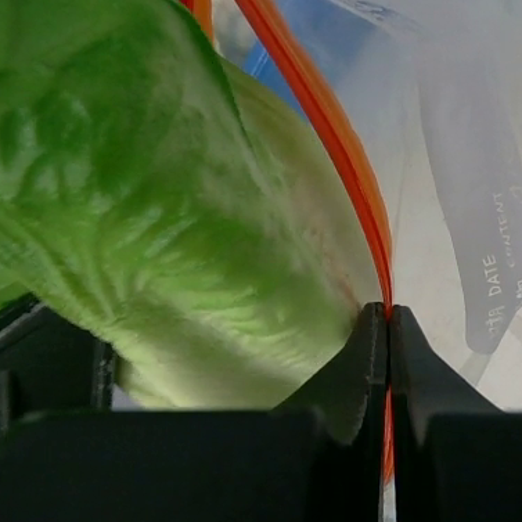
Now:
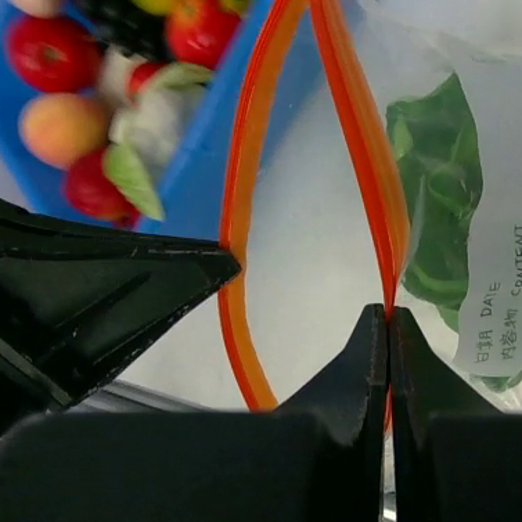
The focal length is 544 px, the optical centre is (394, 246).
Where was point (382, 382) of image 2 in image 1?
on the gripper
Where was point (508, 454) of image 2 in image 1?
on the gripper
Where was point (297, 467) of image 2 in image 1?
on the gripper
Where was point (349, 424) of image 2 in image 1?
on the gripper
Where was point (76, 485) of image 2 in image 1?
on the gripper
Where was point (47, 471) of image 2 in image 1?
on the gripper
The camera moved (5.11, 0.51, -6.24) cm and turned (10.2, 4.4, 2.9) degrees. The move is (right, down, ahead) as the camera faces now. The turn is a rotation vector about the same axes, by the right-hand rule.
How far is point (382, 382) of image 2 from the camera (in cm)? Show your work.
Match in image 1: it moves with the camera, so can't triangulate
Depth by eye ≈ 9.4 cm
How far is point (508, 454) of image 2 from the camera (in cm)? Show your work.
Match in image 1: it moves with the camera, so can't triangulate
Depth by eye ≈ 3.3 cm
